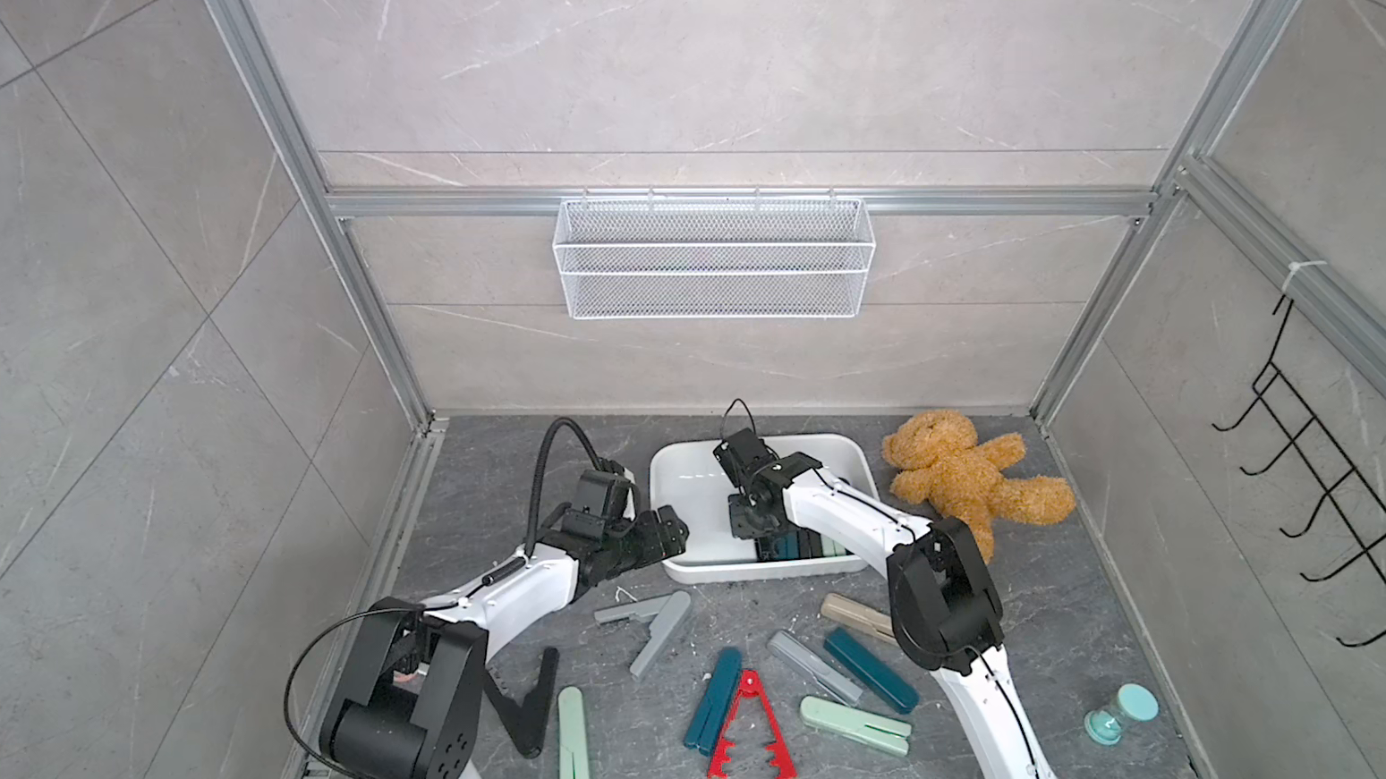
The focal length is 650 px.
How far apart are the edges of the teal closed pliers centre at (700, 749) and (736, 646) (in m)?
0.145
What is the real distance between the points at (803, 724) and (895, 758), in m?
0.122
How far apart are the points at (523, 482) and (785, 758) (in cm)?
62.4
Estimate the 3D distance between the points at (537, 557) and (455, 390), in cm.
70.5
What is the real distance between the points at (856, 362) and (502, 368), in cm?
64.6
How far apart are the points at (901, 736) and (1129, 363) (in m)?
0.707
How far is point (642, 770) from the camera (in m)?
0.832
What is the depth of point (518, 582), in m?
0.589
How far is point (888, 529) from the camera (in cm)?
65.6
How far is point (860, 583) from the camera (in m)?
1.005
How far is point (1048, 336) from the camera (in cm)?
114.8
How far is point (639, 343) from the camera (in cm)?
116.3
